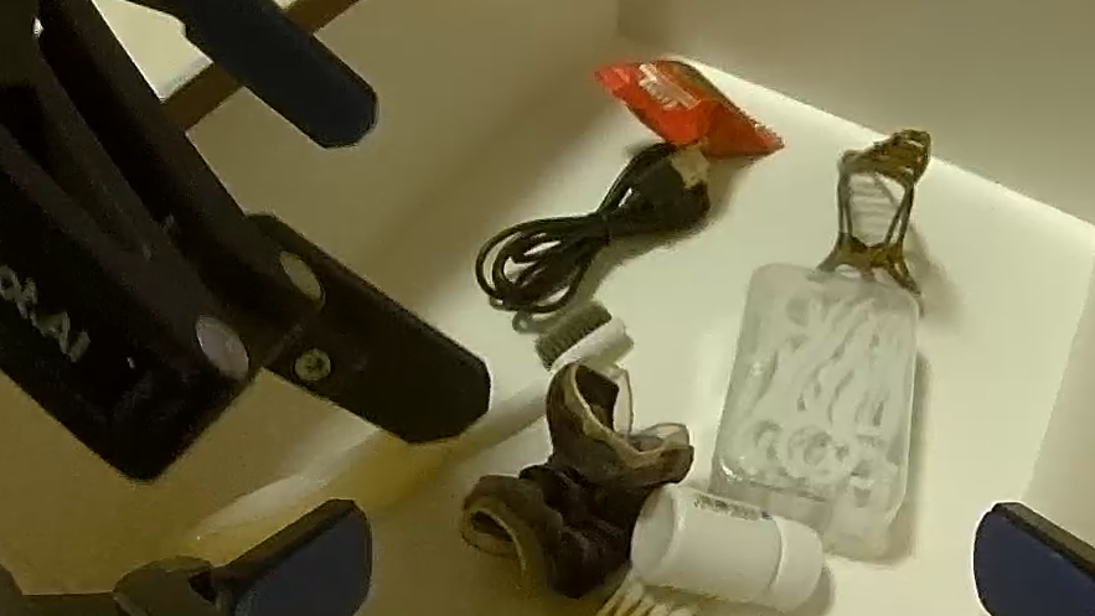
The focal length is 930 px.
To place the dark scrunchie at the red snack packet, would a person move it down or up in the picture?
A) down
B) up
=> B
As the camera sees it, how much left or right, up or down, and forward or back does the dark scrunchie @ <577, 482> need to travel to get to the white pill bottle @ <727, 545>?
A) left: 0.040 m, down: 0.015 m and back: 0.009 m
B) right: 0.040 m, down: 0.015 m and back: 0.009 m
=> B
